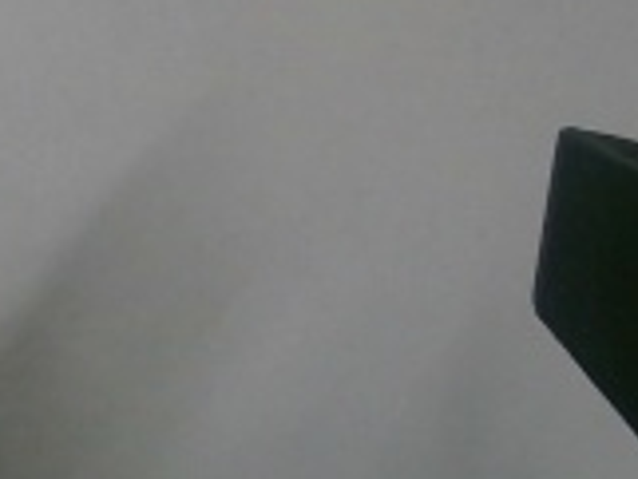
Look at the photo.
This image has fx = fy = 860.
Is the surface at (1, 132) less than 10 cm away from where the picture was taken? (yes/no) no
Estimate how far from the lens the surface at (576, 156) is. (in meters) 0.102 m
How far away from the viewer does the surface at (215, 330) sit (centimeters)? 15.0 cm
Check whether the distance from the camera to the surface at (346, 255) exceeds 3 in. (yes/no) yes
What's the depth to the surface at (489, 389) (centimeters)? 16.7 cm
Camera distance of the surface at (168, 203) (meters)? 0.155 m
